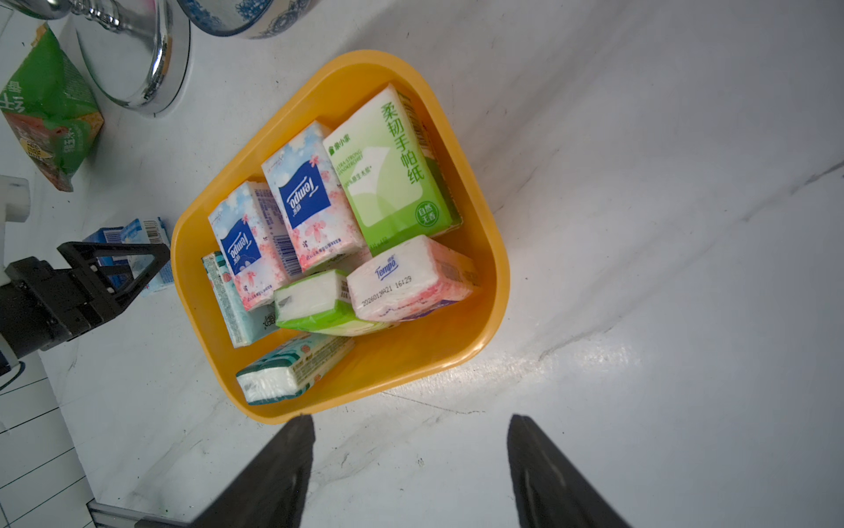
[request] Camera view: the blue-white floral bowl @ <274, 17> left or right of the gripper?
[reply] Going by the photo, left.
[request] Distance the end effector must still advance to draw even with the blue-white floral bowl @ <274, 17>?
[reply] That'd be 16.5 cm.
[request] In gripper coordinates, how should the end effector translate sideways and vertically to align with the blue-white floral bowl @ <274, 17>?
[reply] Move the gripper 8.7 cm to the left and 13.4 cm up.
